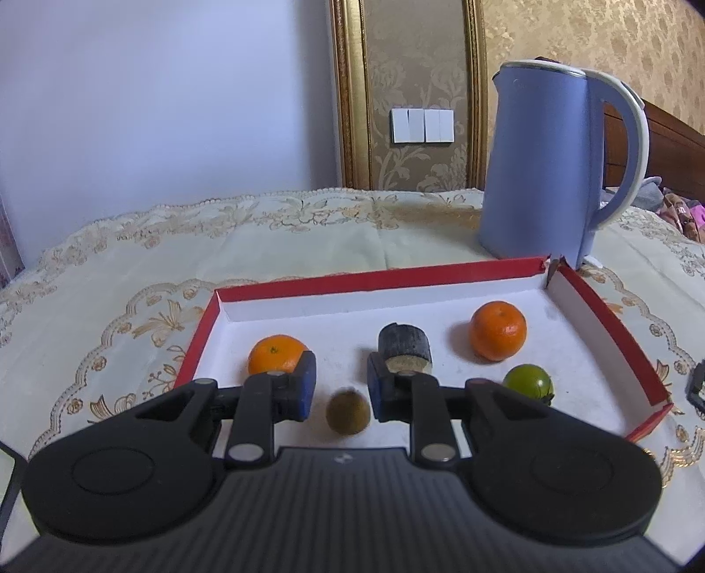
How far is point 150,102 from me, looking through this camera? Spell it out.
Answer: six hundred ninety-four millimetres
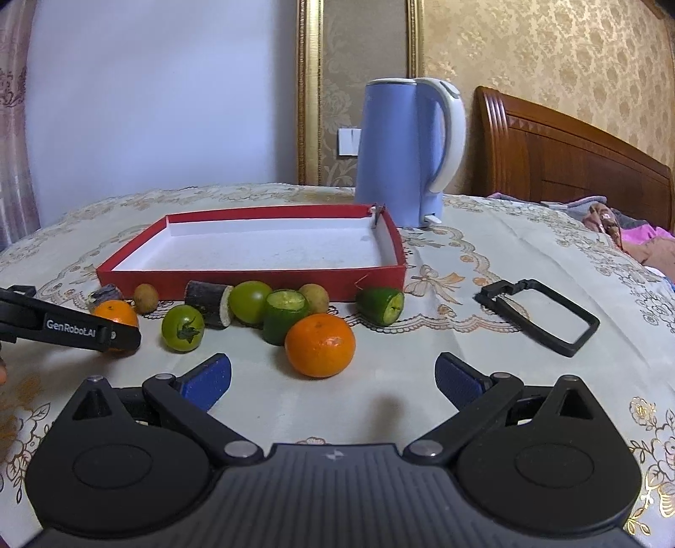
How far is point 209,217 from me, looking through this camera? Spell it out.
Answer: four hundred thirty millimetres
